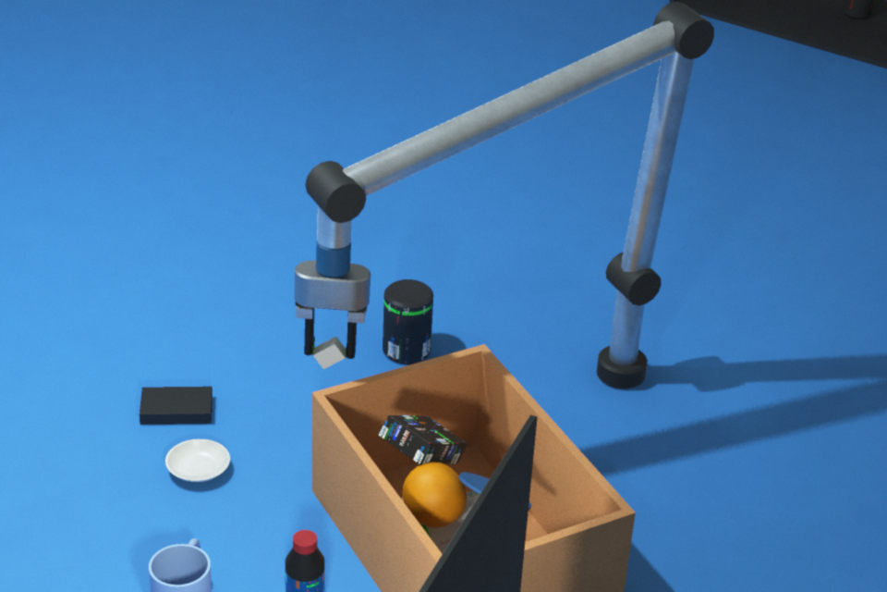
How far would I have to move to get from the box located at [176, 405] to the block located at [329, 352] in a straight line?
[1] 0.17m
[2] 0.31m
2
Estimate the real-world distance between the mug located at [180, 569] and the bottle located at [305, 564].
[1] 0.31m
[2] 0.18m
[3] 0.56m
2
Camera-to-mug located at [180, 569] range?
[1] 4.60m
[2] 0.48m
[3] 1.03m
[4] 2.17m
4
I need to know which is nearer the camera, the bottle located at [305, 564] or the box located at [176, 405].
[1] the bottle
[2] the box
1
In three-dimensional space, how far apart are the surface at [858, 363] and the surface at [657, 191]?
[1] 0.32m
[2] 0.50m
2
